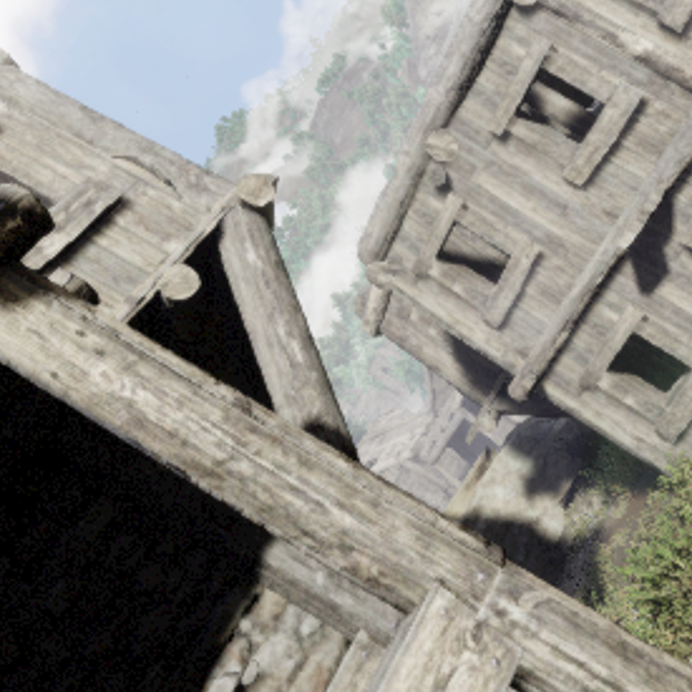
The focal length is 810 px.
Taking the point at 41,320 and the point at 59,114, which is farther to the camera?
the point at 59,114

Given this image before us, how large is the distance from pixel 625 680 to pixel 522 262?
308 inches

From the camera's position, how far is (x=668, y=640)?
28.7 feet

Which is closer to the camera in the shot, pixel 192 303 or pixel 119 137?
pixel 192 303

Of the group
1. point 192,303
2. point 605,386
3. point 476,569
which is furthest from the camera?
point 605,386

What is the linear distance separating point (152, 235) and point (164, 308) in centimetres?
61

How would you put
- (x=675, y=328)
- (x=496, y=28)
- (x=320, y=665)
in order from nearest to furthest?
(x=320, y=665) → (x=496, y=28) → (x=675, y=328)

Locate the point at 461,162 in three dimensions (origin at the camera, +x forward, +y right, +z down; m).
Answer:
(10.34, 1.54, -2.46)

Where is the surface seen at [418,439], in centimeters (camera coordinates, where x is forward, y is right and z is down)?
(5080, 465, 547)

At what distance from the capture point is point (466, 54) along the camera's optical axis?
9602 millimetres

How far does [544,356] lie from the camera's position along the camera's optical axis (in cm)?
1086

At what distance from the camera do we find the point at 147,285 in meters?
6.27

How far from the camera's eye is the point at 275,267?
647cm

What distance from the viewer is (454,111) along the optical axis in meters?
10.1

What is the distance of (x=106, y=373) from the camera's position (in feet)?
11.7

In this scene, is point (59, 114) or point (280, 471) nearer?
point (280, 471)

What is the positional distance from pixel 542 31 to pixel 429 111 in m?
1.78

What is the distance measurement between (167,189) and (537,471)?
12.4m

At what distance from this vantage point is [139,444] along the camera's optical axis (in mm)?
3629

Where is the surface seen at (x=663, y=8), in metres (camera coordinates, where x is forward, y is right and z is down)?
(8.37, 3.54, -3.77)

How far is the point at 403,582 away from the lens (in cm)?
337

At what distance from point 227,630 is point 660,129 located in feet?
23.7

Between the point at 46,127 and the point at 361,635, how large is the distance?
15.6 feet
